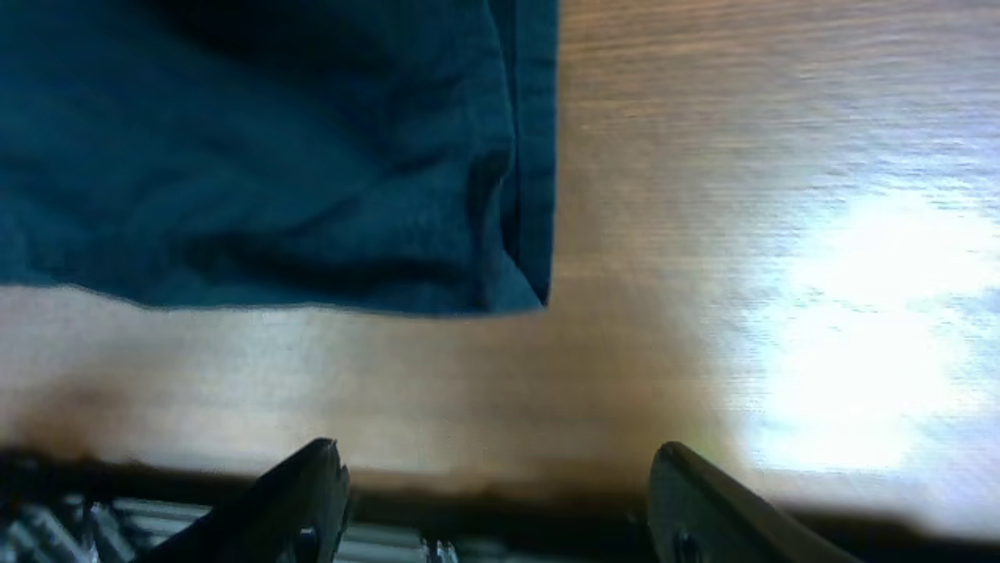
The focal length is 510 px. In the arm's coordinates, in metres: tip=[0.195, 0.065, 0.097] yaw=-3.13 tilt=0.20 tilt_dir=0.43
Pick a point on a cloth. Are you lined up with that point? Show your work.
Cloth: pixel (267, 157)
Spot straight below the gripper: (550, 240)
Offset right in the picture: about -0.102 m
Offset up in the picture: about 0.027 m
Picture right, in the arm's axes = (cos(yaw), sin(yaw)) = (cos(-3.13), sin(-3.13)) = (-1.000, -0.012)
Picture up, in the arm's axes = (-sin(yaw), cos(yaw)) = (0.012, -1.000)
Move = offset right * picture right + offset up * picture up = -0.102 * (-1.000, -0.012) + 0.027 * (0.012, -1.000) = (0.102, -0.026) m
Goal = tip + move = (0.195, 0.065) + (0.102, -0.026) = (0.297, 0.039) m
Distance to move = sqrt(0.102^2 + (-0.026)^2) = 0.105 m
Lined up (within 0.02 m)? 0.105 >= 0.02, so no
